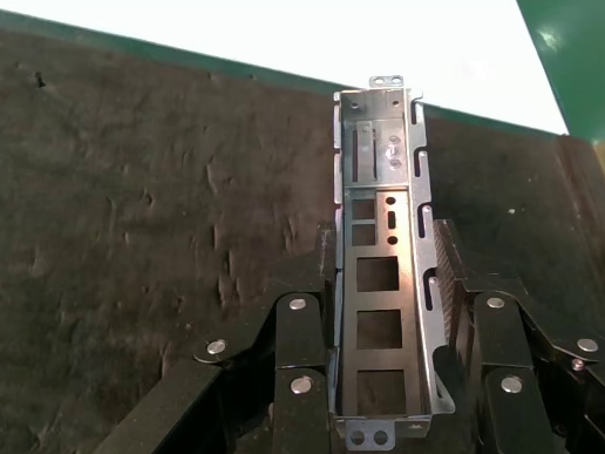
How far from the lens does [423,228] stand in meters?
0.166

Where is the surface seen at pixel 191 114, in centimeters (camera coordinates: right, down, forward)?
(-4.4, -4.6, 21.3)

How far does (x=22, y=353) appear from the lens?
15.3cm

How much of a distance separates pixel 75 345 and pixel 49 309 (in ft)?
0.045

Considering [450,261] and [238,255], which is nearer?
[450,261]

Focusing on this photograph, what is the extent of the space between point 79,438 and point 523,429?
12.2 centimetres

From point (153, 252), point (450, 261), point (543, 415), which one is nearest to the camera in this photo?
point (543, 415)

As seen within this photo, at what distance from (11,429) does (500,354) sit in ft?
0.423

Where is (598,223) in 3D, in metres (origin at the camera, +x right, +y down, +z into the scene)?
(0.161, -0.002, 0.261)

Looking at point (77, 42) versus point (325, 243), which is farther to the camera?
point (77, 42)

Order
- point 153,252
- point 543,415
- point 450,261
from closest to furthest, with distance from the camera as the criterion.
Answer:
1. point 543,415
2. point 450,261
3. point 153,252

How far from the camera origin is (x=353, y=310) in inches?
6.09

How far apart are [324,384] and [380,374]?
5.9 centimetres

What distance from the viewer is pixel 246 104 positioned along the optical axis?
0.226m

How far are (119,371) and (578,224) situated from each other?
0.229 metres

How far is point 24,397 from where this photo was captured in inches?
5.83

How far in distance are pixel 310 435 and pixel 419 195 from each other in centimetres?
10.7

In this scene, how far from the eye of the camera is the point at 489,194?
24.7cm

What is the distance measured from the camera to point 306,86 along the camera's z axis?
0.247 meters

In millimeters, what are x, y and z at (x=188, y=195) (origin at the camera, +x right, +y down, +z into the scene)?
(-42, -12, 196)

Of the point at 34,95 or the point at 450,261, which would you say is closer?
the point at 450,261

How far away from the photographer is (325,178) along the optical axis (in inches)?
8.78

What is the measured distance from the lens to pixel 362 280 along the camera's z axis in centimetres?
16.5
